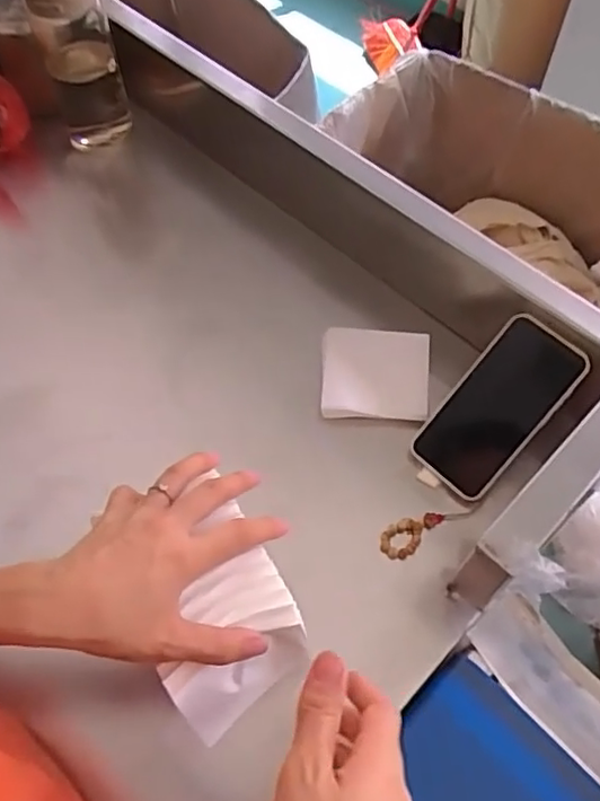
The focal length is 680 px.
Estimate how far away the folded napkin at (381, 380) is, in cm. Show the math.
Edges: (321, 371), (429, 371)
Physical span ≈ 10.0 cm
Apparent span = 429 - 321 = 108 px
Depth = focal length · physical span / apparent span = 680 · 10.0 / 108 = 63.0 cm
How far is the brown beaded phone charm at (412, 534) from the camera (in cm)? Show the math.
Edges: (436, 512), (391, 560)
Physical span ≈ 5.4 cm
Apparent span = √((436 - 391)² + (560 - 512)²) = 66 px
Depth = focal length · physical span / apparent span = 680 · 5.4 / 66 = 55.6 cm
